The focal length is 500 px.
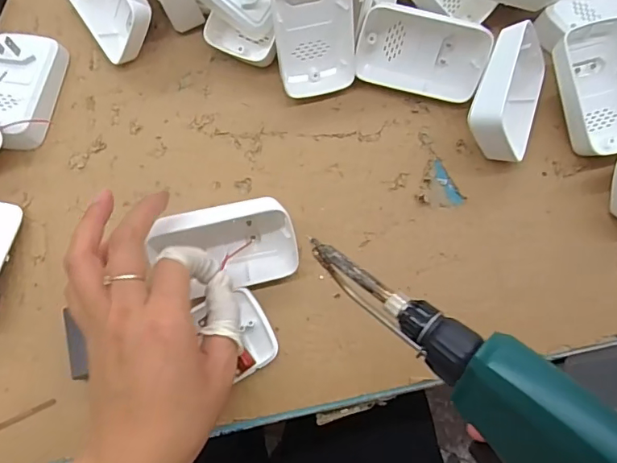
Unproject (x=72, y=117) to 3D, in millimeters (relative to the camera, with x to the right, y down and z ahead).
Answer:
(-190, -92, 394)

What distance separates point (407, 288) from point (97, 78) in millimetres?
301

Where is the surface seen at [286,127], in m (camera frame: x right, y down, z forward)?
(-0.018, -0.083, 0.393)

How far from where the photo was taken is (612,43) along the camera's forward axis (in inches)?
14.94

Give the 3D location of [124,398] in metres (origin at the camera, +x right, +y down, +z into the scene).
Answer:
(-0.092, 0.083, 0.247)

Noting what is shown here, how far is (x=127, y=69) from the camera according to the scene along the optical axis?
0.407 m

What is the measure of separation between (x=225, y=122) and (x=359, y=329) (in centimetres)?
19.1

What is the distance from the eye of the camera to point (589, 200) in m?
0.374

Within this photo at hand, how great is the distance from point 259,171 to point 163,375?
0.182 m

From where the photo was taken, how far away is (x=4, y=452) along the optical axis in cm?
32.5

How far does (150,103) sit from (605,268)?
14.46 inches

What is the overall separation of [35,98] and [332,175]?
0.236m

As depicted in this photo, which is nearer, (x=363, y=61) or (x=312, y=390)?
(x=312, y=390)

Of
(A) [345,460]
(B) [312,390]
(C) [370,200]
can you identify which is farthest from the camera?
(A) [345,460]

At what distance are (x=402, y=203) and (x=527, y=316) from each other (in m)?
0.119

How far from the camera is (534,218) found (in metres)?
0.374

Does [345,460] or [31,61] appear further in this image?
[345,460]

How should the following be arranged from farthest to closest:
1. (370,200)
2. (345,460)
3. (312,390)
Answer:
(345,460) → (370,200) → (312,390)

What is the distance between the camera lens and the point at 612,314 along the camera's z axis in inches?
13.82

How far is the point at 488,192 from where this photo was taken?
381mm

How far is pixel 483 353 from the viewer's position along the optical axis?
0.690ft

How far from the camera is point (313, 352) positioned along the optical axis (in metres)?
0.347
